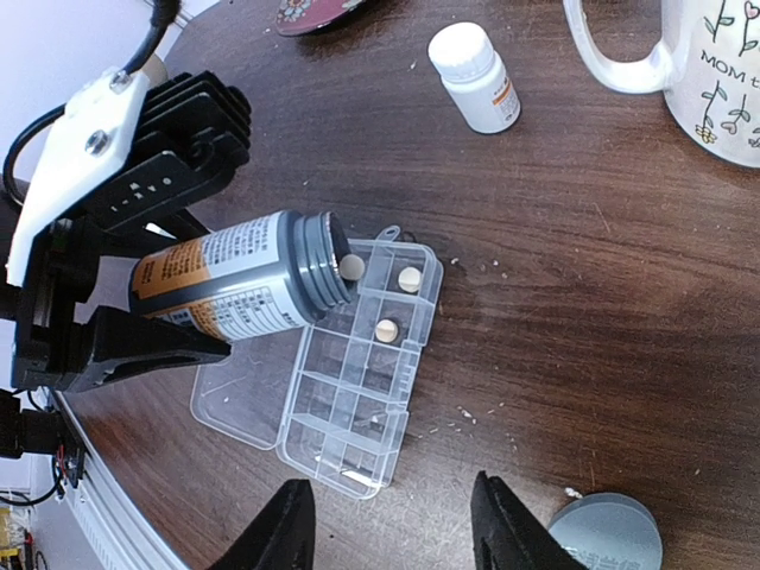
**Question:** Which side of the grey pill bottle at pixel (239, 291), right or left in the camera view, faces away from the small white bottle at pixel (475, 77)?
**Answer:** left

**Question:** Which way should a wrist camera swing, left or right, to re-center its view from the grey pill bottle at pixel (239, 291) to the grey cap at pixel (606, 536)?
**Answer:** right

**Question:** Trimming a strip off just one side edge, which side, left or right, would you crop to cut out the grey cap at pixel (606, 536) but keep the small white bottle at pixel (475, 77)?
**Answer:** right

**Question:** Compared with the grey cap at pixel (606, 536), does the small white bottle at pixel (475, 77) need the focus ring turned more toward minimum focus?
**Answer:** no

